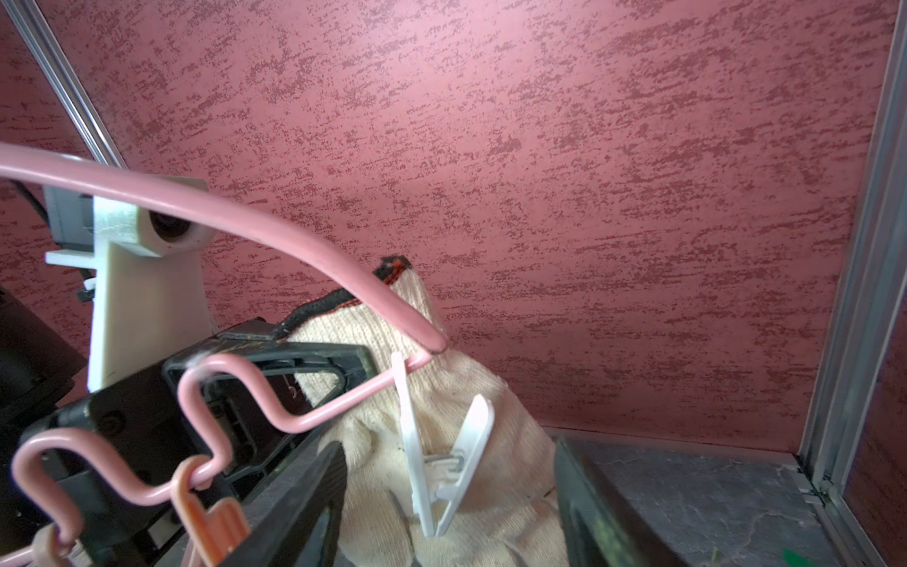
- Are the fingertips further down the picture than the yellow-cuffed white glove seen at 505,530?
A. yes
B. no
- B. no
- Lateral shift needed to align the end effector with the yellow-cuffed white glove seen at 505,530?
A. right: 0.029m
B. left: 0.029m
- A. right: 0.029m
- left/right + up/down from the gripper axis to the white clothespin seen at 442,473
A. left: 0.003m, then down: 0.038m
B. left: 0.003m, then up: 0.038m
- A. left: 0.003m, then down: 0.038m
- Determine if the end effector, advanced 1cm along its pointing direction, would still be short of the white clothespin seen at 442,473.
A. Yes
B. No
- A. Yes
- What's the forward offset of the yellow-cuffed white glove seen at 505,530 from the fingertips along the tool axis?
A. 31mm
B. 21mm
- A. 31mm
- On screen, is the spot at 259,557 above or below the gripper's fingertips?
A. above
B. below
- B. below
